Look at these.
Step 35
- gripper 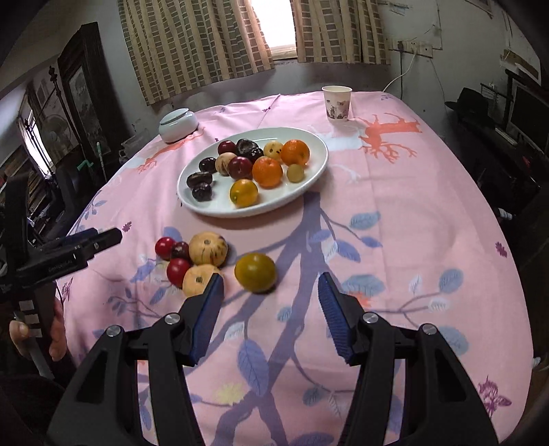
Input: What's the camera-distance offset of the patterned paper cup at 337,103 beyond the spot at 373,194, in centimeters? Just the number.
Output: 14.9
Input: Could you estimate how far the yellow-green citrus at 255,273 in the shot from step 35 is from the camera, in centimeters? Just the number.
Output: 19.1
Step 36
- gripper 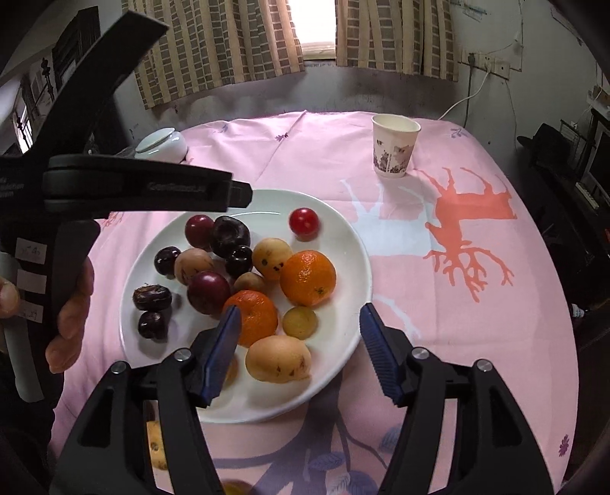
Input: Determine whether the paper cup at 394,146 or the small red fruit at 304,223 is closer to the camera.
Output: small red fruit
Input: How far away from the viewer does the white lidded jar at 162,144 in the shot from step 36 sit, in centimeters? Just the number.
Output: 42.1
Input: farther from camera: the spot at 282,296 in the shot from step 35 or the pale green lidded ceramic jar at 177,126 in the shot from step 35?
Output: pale green lidded ceramic jar at 177,126 in the shot from step 35
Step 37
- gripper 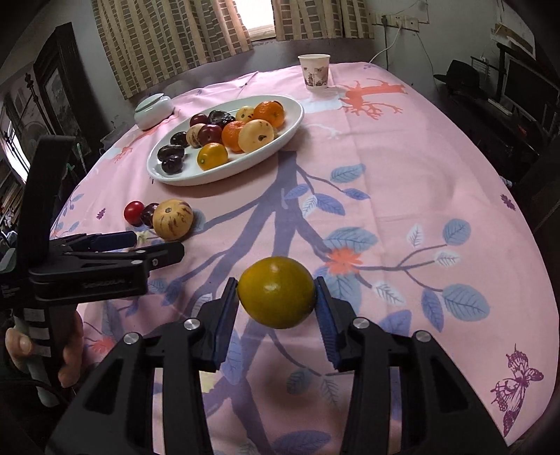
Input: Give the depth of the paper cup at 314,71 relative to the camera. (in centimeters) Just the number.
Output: 37.6
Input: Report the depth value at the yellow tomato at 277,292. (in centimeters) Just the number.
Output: 10.0
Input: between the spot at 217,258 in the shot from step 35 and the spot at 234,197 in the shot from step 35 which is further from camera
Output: spot at 234,197 in the shot from step 35
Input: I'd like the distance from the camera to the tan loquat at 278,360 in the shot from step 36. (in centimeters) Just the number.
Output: 13.8
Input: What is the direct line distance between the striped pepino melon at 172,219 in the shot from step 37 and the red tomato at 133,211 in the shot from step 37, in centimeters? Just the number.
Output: 9.4
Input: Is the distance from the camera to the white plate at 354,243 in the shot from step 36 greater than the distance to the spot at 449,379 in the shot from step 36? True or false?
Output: true
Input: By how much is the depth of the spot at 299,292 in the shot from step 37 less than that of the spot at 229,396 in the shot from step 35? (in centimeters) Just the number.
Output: 3.2
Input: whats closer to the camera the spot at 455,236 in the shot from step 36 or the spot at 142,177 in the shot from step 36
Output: spot at 142,177 in the shot from step 36
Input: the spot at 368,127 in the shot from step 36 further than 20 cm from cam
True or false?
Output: true
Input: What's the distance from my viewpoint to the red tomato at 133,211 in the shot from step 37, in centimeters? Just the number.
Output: 23.2
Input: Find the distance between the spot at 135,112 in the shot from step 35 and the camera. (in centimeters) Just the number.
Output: 127.0
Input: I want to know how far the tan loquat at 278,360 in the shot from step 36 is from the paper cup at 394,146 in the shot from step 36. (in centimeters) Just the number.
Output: 28.9
